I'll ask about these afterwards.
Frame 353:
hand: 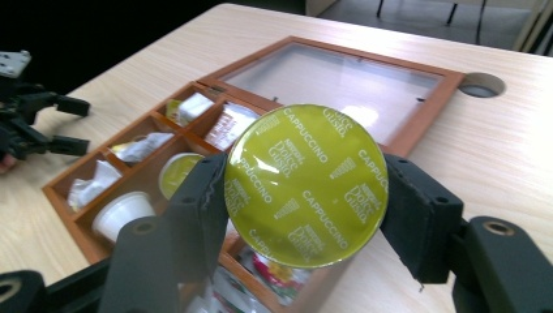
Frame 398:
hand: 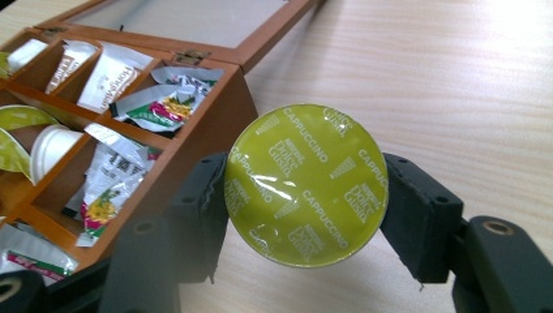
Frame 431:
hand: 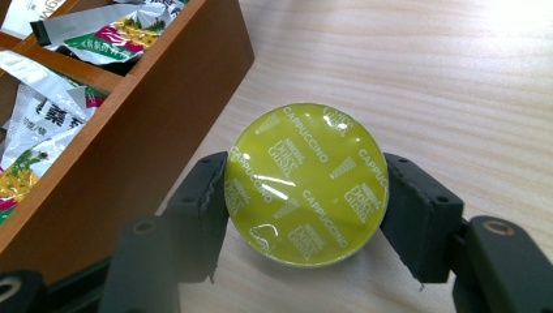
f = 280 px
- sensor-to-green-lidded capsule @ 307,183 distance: 80 millimeters
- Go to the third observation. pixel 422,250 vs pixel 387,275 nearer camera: pixel 422,250
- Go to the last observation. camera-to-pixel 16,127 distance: 118 millimeters
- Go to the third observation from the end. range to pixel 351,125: 87 millimeters
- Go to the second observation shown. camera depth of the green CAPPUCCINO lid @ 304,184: 82 millimeters
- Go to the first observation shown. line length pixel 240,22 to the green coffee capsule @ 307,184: 558 millimeters
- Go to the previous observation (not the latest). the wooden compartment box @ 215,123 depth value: 174 millimeters
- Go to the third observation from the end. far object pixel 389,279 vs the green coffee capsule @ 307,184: pixel 389,279
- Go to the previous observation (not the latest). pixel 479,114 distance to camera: 185 millimeters
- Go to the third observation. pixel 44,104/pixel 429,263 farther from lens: pixel 44,104
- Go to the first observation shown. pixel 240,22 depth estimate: 563 millimeters
